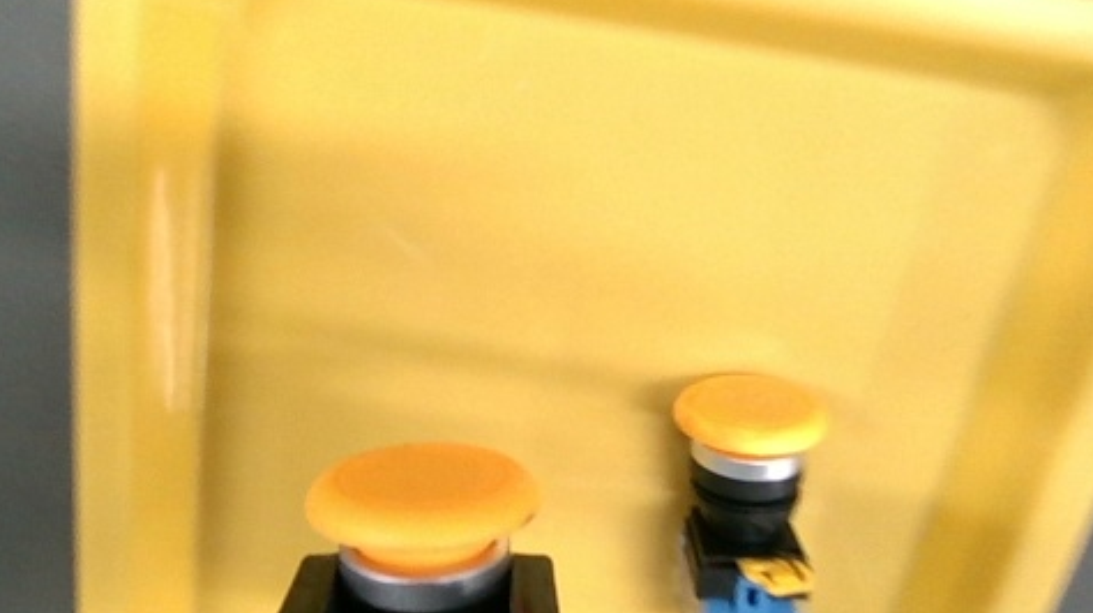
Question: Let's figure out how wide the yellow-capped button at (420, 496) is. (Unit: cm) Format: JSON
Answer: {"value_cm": 3.9}

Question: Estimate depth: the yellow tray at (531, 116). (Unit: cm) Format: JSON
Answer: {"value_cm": 23.6}

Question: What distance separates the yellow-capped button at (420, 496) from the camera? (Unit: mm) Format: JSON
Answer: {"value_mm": 148}

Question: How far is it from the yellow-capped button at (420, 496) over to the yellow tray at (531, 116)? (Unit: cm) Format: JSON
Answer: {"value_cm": 12.3}

